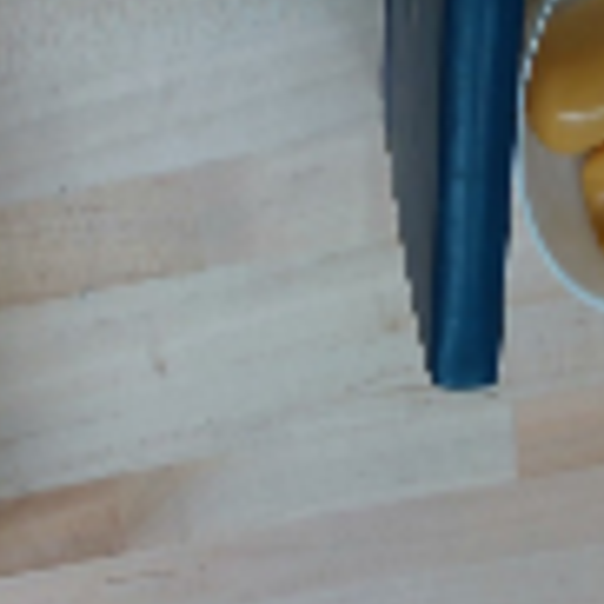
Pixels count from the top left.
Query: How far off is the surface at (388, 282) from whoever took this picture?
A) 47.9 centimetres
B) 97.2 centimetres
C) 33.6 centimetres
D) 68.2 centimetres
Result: C
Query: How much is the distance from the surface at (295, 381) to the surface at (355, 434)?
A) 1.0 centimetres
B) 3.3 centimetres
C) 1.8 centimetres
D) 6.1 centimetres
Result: B
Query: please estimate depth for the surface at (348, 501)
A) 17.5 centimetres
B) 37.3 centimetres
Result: B
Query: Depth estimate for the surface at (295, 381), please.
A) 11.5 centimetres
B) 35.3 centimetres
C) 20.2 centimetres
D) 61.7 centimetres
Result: B
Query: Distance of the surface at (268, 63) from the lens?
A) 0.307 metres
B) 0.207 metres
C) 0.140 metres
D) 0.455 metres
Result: A
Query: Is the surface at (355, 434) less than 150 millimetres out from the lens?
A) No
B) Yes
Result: A
